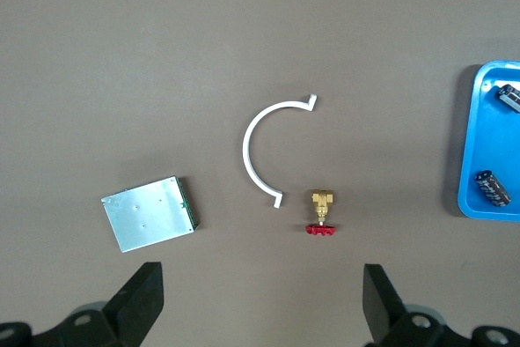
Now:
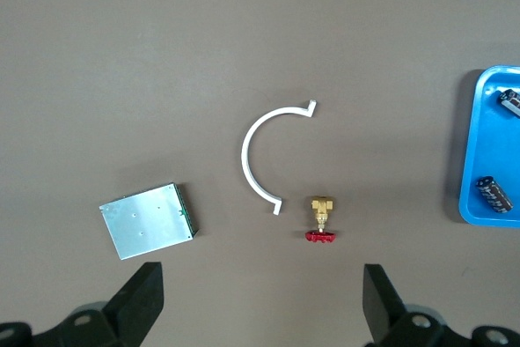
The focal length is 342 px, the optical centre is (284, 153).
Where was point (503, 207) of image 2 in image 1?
[502, 201]
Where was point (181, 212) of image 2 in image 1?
[183, 205]
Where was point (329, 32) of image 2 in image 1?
[329, 27]
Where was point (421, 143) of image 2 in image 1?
[421, 138]
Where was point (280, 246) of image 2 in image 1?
[280, 239]
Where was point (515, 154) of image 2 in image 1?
[513, 148]
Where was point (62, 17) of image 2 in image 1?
[66, 11]
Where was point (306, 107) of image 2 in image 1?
[307, 101]
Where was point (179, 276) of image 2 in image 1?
[179, 270]
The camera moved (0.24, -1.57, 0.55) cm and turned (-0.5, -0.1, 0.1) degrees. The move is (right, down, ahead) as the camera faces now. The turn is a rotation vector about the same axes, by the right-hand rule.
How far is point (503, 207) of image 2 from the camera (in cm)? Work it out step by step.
Match in image 1: (502, 201)
Lens distortion: small
With the camera's turn undone = (502, 201) rotated by (0.5, 0.1, -0.1) degrees = (503, 198)
Disparity in y = 198 - 207 = -9 px, too small to triangulate
Estimated depth ≈ 56.4 cm
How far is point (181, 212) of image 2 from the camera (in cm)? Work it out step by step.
Match in image 1: (183, 205)
Lens distortion: small
With the camera's turn undone = (183, 205) rotated by (0.5, 0.1, -0.1) degrees = (184, 202)
Disparity in y = 202 - 212 = -10 px
Pixels from centre = 202 - 153 = 49 px
Depth = (focal length * move down - pixels from centre * move ahead) / disparity = (342 * (-1.57) - 49 * 0.55) / (-10) = (-536.94 - 26.95) / (-10) = -563.89 / (-10) = 56.4 cm
